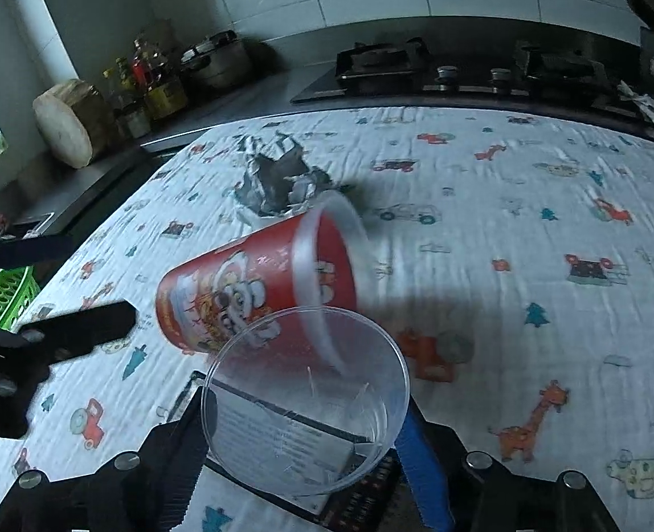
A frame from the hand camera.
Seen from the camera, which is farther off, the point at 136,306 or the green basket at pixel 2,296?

The green basket at pixel 2,296 lies farther out.

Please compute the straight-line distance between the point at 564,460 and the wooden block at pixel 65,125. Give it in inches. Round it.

Around 48in.

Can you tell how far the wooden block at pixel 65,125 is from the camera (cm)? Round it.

The wooden block at pixel 65,125 sits about 76cm away.

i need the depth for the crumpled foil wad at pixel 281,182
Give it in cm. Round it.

That's 28cm.

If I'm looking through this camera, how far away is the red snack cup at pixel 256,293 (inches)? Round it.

It's 6in away.

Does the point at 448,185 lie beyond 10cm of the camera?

Yes.

